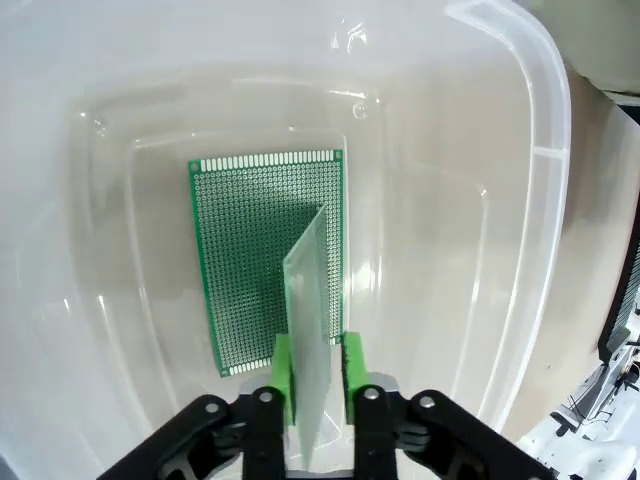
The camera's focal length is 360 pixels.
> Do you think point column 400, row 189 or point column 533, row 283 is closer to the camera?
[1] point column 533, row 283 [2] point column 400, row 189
1
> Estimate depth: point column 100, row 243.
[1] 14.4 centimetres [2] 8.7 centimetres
1
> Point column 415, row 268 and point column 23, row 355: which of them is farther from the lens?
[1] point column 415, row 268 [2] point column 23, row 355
1
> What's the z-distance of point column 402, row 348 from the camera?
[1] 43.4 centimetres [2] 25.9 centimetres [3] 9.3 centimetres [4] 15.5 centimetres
2
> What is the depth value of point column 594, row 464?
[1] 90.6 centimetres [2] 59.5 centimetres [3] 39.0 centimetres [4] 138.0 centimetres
2
